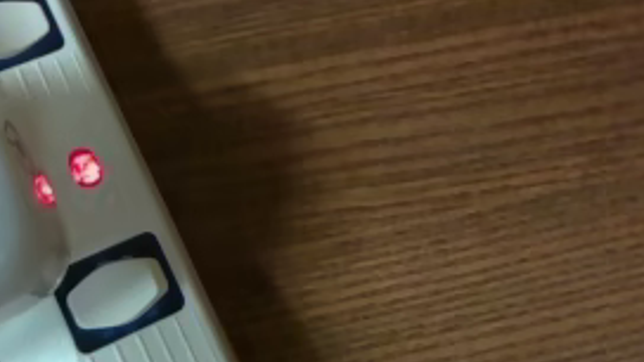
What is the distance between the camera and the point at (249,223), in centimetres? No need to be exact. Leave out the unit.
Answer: 16
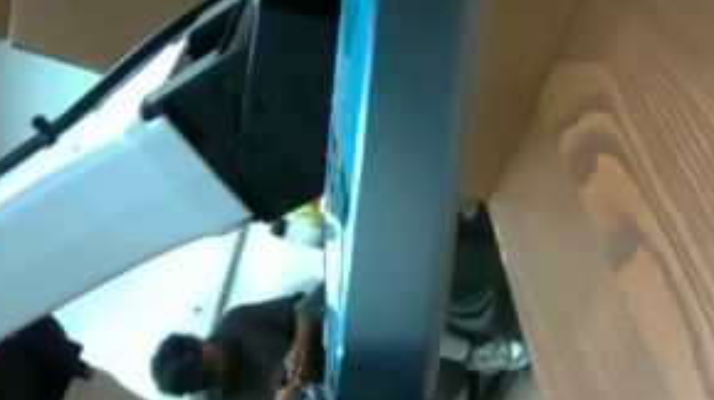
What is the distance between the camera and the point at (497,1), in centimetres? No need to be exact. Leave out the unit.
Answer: 82
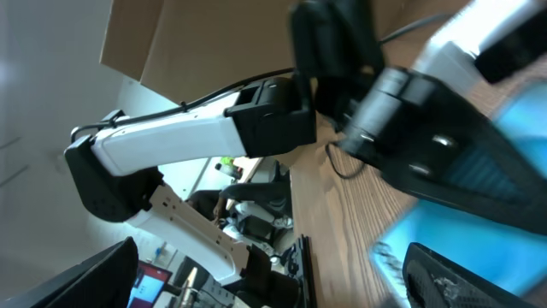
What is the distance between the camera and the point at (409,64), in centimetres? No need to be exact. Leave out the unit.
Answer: 58
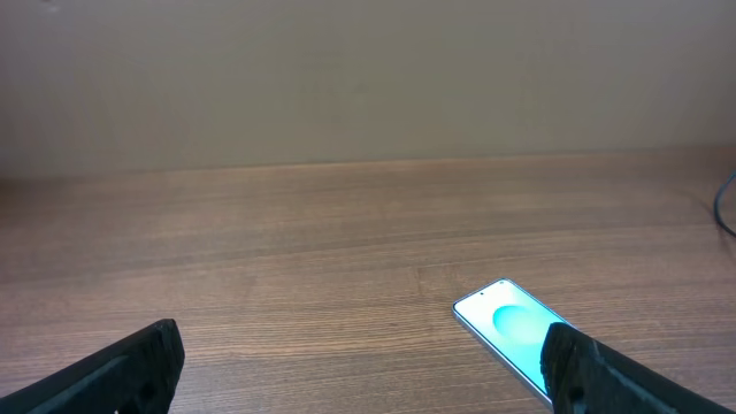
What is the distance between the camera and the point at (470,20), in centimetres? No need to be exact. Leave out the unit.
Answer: 53
